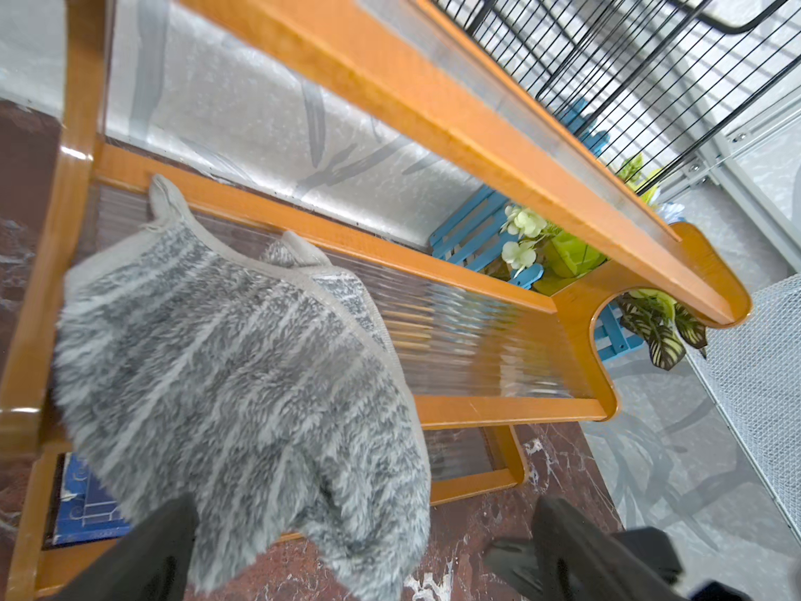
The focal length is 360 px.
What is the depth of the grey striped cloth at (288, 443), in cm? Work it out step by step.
Actual size ≈ 18.5 cm
Opposite edges: (86, 260), (418, 561)
Apparent size = √((418 - 86)² + (561 - 260)²) = 448 px
Depth = focal length × actual size / apparent size = 360 × 18.5 / 448 = 14.9 cm
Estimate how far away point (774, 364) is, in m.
0.534
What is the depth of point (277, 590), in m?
0.275
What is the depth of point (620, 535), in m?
0.166
